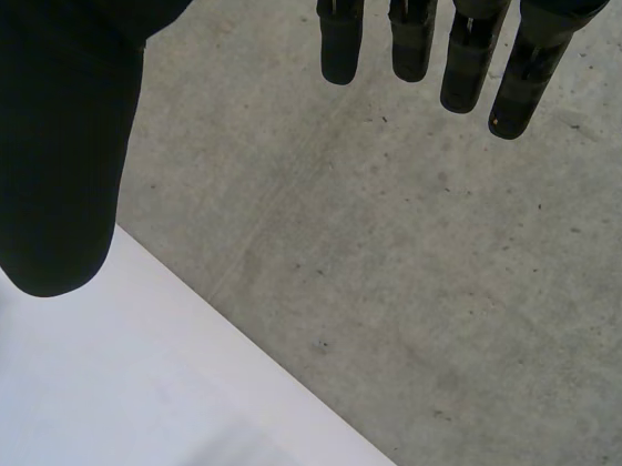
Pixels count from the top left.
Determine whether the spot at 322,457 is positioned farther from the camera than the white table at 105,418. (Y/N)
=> Y.
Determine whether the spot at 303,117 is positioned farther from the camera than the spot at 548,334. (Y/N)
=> Y.
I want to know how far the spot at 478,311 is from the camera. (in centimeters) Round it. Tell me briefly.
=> Close to 65 centimetres.
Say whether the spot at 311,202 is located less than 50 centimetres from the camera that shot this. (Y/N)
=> N.
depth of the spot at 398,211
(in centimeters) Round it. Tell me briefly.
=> Depth: 68 centimetres.
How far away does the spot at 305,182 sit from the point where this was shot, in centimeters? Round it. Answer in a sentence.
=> I'd estimate 73 centimetres.
